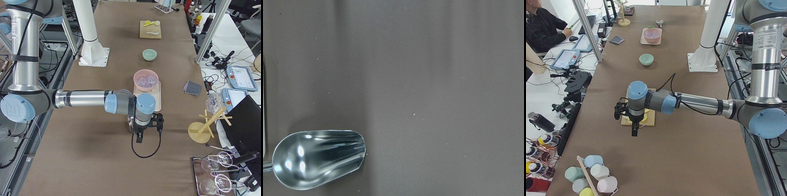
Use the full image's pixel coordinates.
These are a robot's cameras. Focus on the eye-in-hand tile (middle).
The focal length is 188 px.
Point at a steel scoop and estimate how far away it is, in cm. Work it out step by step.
Location: (320, 157)
Edge pixels: (312, 130), (316, 187)
Apparent size = √((316 − 312)² + (187 − 130)²) = 57 px
True size ≈ 9.5 cm
Distance = focal length × true size / apparent size = 188 × 9.5 / 57 = 31.3 cm
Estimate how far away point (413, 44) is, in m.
0.338
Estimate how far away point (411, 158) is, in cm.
34.9
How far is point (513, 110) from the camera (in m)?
0.341
